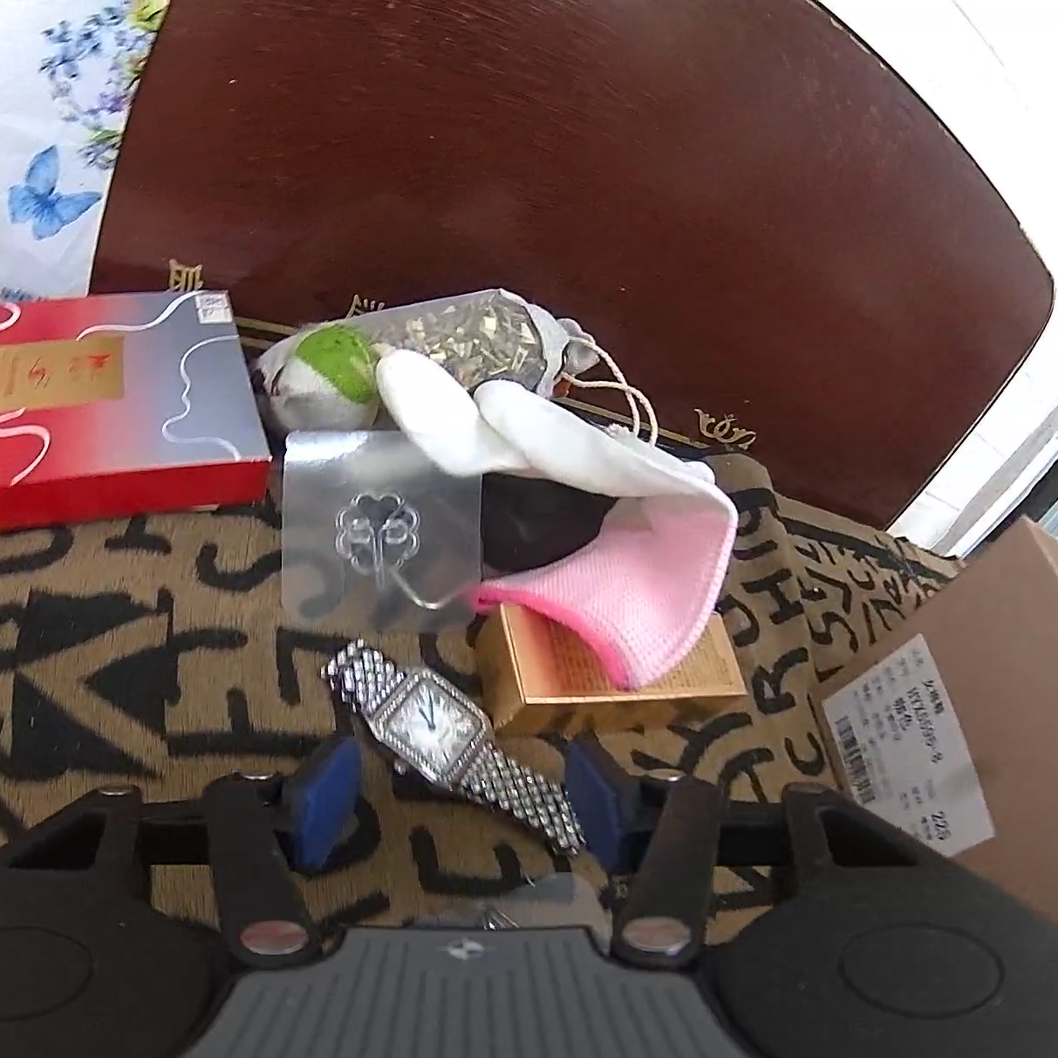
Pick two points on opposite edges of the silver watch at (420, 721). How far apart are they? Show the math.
Actual size ≈ 7.0 cm
Opposite edges: (345, 648), (530, 827)
Size in the image = √((530 - 345)² + (827 - 648)²) = 257 px
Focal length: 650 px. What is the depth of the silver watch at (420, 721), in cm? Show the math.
Depth = focal length · actual size / size in the image = 650 · 7.0 / 257 = 17.7 cm
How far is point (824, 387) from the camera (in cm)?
30.1
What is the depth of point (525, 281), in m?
0.24
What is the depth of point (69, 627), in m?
0.15
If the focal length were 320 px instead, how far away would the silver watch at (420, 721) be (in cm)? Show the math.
Depth = focal length · actual size / size in the image = 320 · 7.0 / 257 = 8.7 cm
